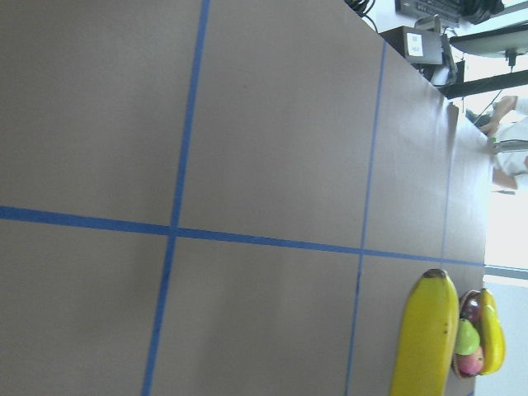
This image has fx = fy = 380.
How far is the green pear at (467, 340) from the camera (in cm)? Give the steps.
Real size ≈ 7.9 cm
Opposite edges: (465, 355), (470, 322)
Size in pixels = √((470 − 465)² + (355 − 322)²) = 33 px
Depth = focal length × real size / size in pixels = 380 × 7.9 / 33 = 91.0 cm
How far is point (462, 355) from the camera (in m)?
0.94
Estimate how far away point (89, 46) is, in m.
0.34
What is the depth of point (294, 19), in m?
0.54
